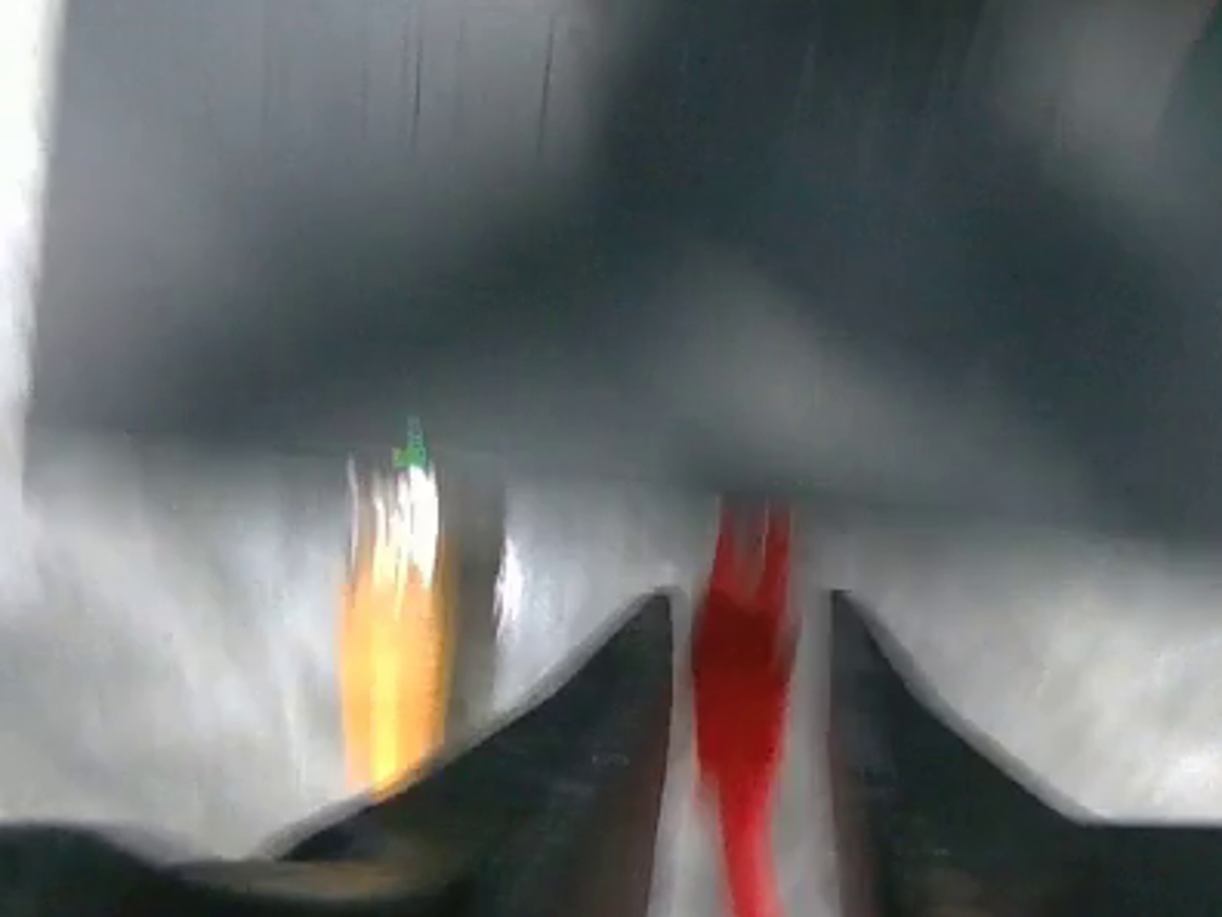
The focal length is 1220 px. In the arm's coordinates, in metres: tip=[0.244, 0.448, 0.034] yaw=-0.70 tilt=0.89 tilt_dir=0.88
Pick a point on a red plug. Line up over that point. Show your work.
Red plug: at (748, 625)
Where the gripper would land: (748, 621)
Error right in the picture ≈ 0.000 m
Error up in the picture ≈ -0.001 m
Picture right, in the arm's axes = (cos(yaw), sin(yaw)) = (cos(-0.70), sin(-0.70)) = (0.765, -0.644)
Picture up, in the arm's axes = (-sin(yaw), cos(yaw)) = (0.644, 0.765)
Move = error right · picture right + error up · picture up = 0.000 · (0.765, -0.644) + (-0.001) · (0.644, 0.765) = (-0.001, -0.001) m
New position = tip + move = (0.244, 0.448) + (-0.001, -0.001) = (0.243, 0.447) m
Length of the move = √((-0.001)² + (-0.001)²) = 0.001 m
Lined up already (within 0.02 m)? 0.001 < 0.02, so yes
